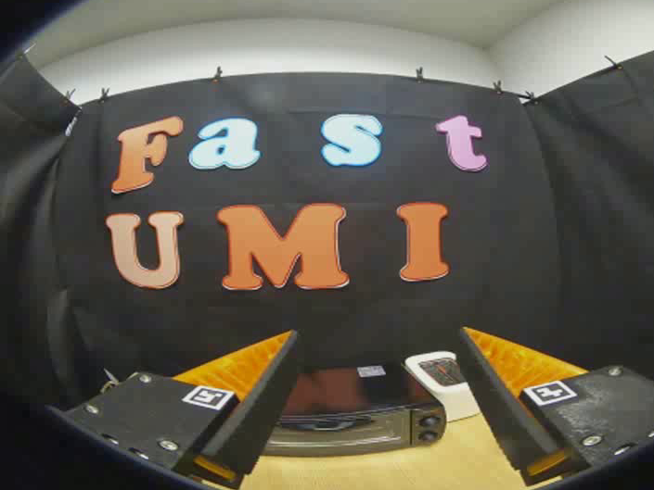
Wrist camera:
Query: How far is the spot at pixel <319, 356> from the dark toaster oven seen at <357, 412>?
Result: 18.9 inches
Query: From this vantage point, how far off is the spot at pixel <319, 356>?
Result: 36.0 inches
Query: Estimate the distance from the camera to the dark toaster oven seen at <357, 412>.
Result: 17.6 inches
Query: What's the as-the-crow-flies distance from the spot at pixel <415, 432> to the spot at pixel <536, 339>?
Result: 33.6 inches
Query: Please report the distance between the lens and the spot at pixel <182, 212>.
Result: 35.8 inches
